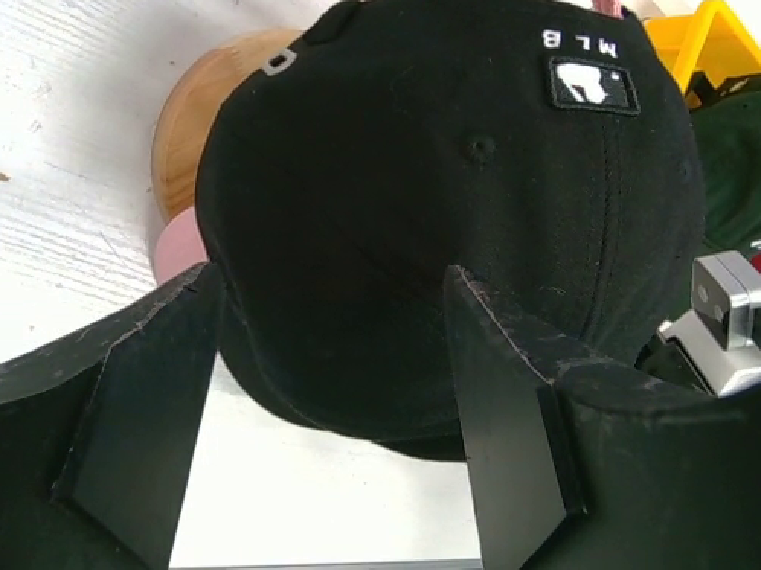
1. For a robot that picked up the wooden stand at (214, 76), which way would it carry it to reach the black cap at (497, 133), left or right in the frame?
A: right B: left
A
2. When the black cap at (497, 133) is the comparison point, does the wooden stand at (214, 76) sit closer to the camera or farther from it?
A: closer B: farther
B
